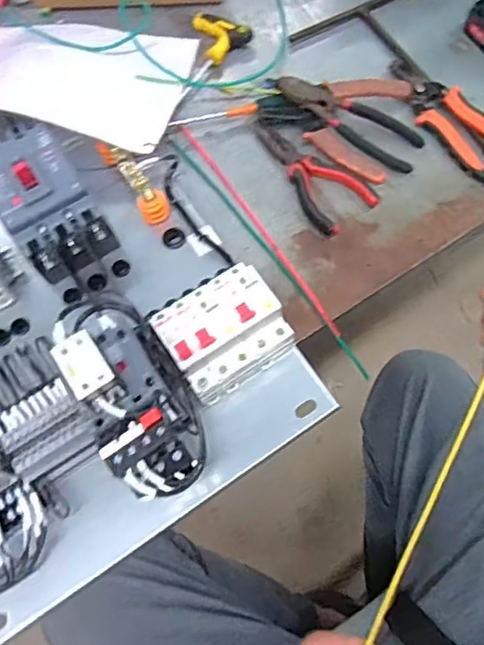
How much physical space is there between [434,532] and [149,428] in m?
0.329

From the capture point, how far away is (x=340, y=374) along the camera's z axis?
3.690 ft

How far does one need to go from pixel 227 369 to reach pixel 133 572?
0.285m

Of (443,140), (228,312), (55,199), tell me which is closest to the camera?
(228,312)

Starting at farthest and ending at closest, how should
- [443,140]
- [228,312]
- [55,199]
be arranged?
[443,140] > [55,199] > [228,312]

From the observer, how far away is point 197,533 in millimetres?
927

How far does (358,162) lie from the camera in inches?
21.87

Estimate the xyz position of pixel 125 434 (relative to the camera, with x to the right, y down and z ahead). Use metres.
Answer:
(-0.072, 0.071, 0.365)

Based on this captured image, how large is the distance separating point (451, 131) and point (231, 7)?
1.036 feet

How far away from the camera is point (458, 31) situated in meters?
0.621

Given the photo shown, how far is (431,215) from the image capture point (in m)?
0.535

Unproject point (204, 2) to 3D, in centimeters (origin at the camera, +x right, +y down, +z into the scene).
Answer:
(-4.3, -38.3, 66.4)

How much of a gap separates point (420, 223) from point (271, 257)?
0.497ft

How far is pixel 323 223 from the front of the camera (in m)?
0.530

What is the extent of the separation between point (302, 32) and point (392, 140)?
0.187 metres

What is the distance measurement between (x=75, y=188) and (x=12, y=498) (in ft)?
0.826

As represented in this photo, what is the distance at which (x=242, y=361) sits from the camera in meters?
0.438

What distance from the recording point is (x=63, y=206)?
1.607 feet

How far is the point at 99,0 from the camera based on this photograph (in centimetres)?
67.1

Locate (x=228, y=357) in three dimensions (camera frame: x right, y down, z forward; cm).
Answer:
(-0.9, 2.6, 43.9)

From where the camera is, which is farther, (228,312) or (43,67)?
(43,67)

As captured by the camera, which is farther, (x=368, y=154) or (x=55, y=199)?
(x=368, y=154)

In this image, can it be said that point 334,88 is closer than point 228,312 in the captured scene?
No
